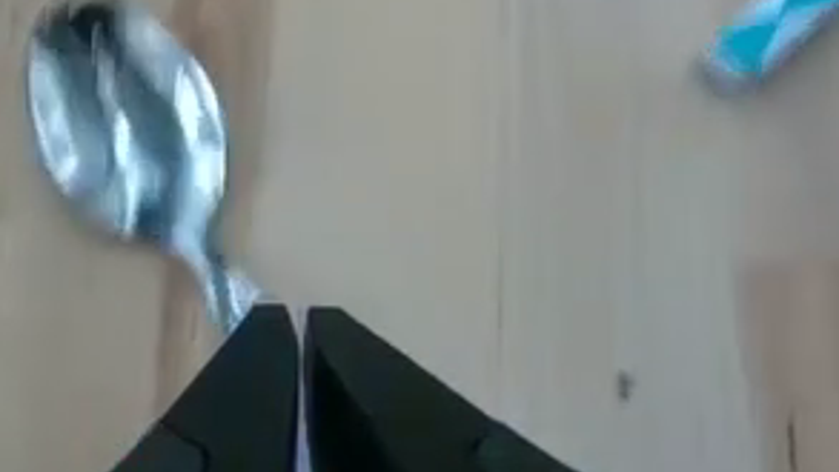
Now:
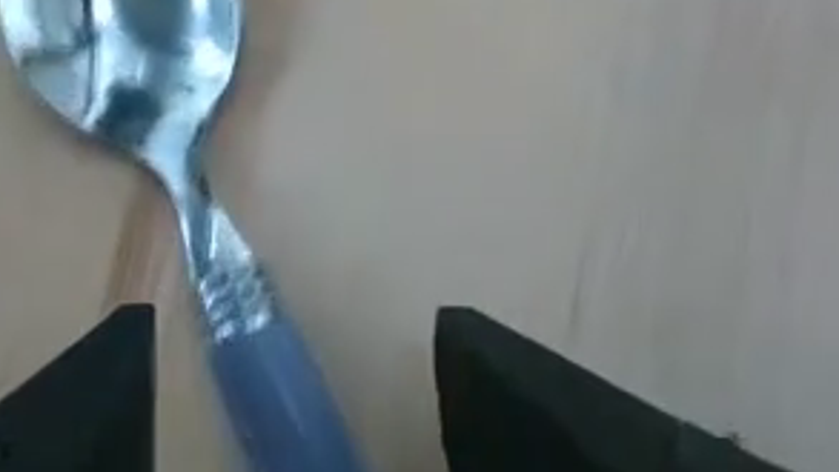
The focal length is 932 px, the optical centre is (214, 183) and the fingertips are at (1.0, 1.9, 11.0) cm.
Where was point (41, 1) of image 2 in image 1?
[78, 144]
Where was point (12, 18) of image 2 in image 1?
[57, 160]
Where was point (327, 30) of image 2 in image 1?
[290, 135]
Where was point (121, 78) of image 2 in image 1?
[144, 196]
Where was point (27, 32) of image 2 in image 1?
[70, 169]
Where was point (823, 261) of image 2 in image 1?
[666, 251]
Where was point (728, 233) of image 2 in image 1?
[597, 240]
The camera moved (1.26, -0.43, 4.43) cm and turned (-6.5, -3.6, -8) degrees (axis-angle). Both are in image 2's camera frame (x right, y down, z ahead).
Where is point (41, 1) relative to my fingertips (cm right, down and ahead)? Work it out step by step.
Same point in image 1: (78, 144)
Lens distortion: small
Corrected for the turn = (78, 144) rotated by (6.5, 3.6, 8) degrees = (150, 23)
Disparity in x = 150 - 41 = 109 px
Pixels from centre = 150 - 214 = -64 px
Depth = (focal length * move right - pixels from centre * move ahead) / disparity = (932 * 1.26 - (-64) * 4.43) / 109 = (1174.32 - (-283.52)) / 109 = 1457.84 / 109 = 13.4 cm
Right of the camera = (x - centre x) * depth / focal length = (41 - 214) * 13.4 / 932 = -2.5 cm
Down from the camera = (y - centre y) * depth / focal length = (1 - 183) * 13.4 / 932 = -2.6 cm
Offset = (right, down, depth) - fingertips = (-2.5, -2.6, 13.4) - (1.0, 1.9, 11.0) = (-3.5, -4.5, 2.4) cm
Would the fingertips close on that exact spot? no
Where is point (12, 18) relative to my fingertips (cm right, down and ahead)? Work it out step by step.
Same point in image 1: (57, 160)
Lens distortion: small
Corrected for the turn = (57, 160) rotated by (6.5, 3.6, 8) degrees = (127, 37)
Disparity in x = 127 - 12 = 115 px
Pixels from centre = 127 - 214 = -87 px
Depth = (focal length * move right - pixels from centre * move ahead) / disparity = (932 * 1.26 - (-87) * 4.43) / 115 = (1174.32 - (-385.41)) / 115 = 1559.73 / 115 = 13.6 cm
Right of the camera = (x - centre x) * depth / focal length = (12 - 214) * 13.6 / 932 = -2.9 cm
Down from the camera = (y - centre y) * depth / focal length = (18 - 183) * 13.6 / 932 = -2.4 cm
Offset = (right, down, depth) - fingertips = (-2.9, -2.4, 13.6) - (1.0, 1.9, 11.0) = (-3.9, -4.3, 2.6) cm
Would the fingertips close on that exact spot? no
